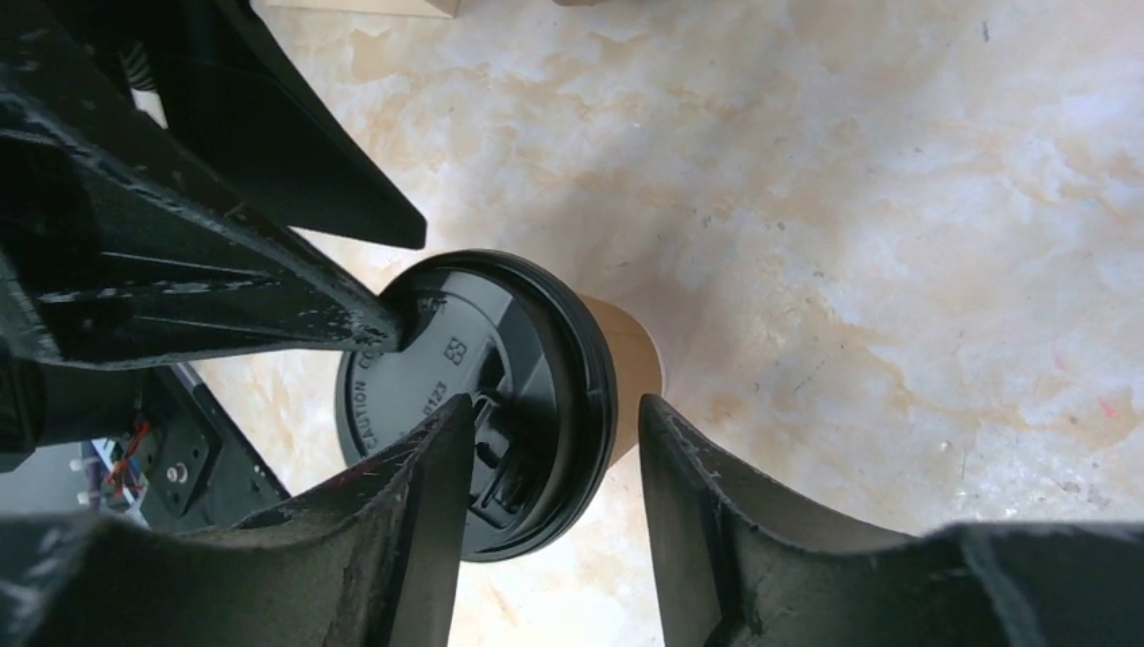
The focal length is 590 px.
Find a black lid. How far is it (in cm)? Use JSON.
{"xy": [506, 344], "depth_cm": 15.2}
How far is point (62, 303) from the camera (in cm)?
13.4
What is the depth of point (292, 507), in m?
0.079
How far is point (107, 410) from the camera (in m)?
0.389
